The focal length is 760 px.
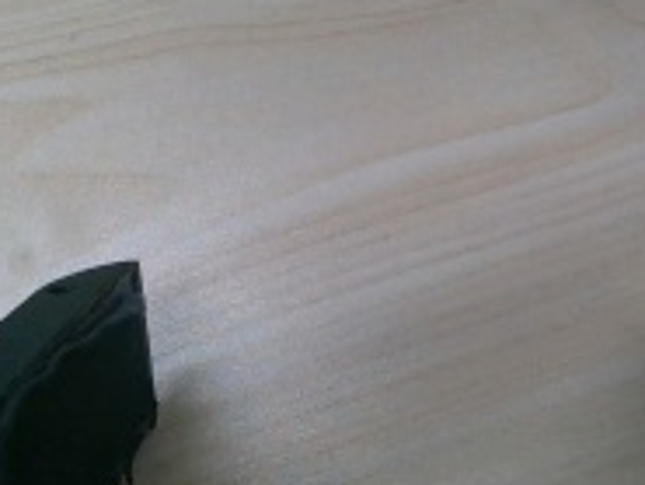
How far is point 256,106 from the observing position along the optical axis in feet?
0.427

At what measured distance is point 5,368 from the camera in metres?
0.068

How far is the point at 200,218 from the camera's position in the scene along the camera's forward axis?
0.119m

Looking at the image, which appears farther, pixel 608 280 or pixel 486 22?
pixel 486 22

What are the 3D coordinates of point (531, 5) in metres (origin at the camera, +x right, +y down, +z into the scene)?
(0.039, -0.044, 0.139)

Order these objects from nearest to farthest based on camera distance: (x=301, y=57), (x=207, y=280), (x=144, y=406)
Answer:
(x=144, y=406) < (x=207, y=280) < (x=301, y=57)

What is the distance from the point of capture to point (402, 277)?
111 millimetres

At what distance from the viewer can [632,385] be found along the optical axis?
10.0 cm

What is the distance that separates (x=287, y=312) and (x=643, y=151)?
63mm

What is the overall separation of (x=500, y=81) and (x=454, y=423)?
0.061 meters

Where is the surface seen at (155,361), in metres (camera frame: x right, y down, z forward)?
(-0.023, 0.017, 0.107)

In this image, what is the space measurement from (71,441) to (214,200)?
0.180ft

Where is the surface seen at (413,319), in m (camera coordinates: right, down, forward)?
(0.013, 0.011, 0.108)

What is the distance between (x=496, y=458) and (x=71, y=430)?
5.3 centimetres

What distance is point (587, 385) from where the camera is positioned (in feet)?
0.330

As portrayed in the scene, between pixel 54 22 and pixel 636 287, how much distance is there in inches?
4.38

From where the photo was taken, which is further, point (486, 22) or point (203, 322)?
point (486, 22)

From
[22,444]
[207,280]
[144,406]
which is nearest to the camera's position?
[22,444]

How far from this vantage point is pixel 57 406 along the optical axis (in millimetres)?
71

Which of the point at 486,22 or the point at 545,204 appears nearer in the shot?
the point at 545,204

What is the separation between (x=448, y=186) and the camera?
0.390 feet

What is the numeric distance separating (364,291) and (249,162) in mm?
30

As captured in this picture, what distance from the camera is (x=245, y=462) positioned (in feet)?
0.325
